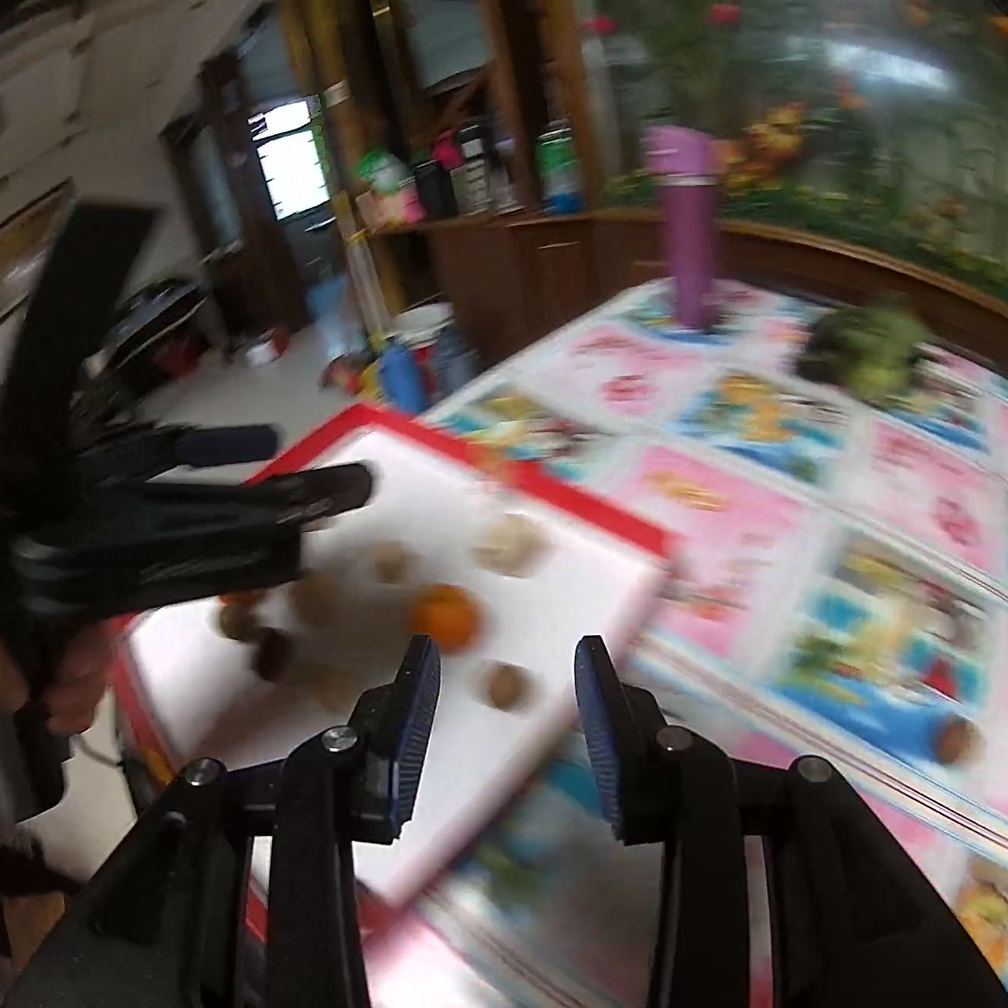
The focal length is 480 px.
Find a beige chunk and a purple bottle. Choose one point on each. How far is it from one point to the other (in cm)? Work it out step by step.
Beige chunk: pixel (509, 547), depth ≈ 23.5 cm
Purple bottle: pixel (677, 155), depth ≈ 32.6 cm
Difference in the image plane ≈ 38.9 cm
Depth difference = 32.6 − 23.5 = 9.1 cm
Total distance = √(difference in the image plane² + depth difference²) = √(38.9² + 9.1²) = 40.0 cm
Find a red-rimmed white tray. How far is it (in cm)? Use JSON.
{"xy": [191, 695], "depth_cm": 21.0}
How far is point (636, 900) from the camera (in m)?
0.130
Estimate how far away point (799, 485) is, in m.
0.265
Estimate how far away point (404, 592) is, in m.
0.246
